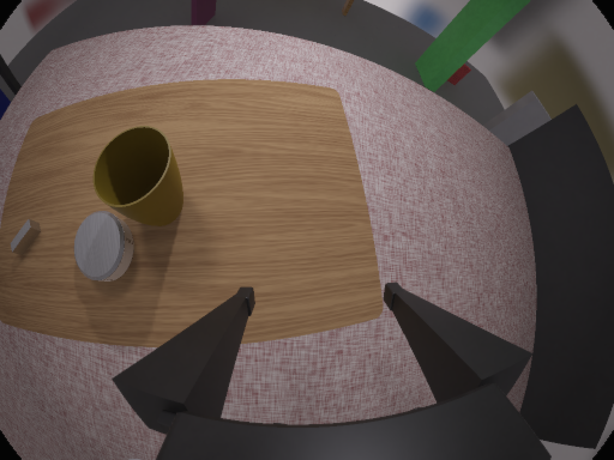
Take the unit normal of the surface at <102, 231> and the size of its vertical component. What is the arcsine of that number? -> Roughly 90 degrees.
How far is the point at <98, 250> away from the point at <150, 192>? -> Roughly 5.1 inches.
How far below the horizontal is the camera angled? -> Roughly 68 degrees.
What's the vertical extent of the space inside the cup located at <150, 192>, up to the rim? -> Roughly 3.9 inches.
